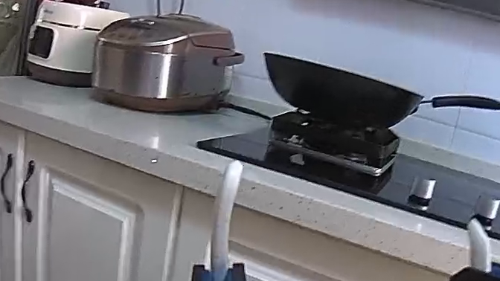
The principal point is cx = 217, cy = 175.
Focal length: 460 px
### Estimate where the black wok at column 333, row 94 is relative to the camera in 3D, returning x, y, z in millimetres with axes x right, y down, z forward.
189, -119, 735

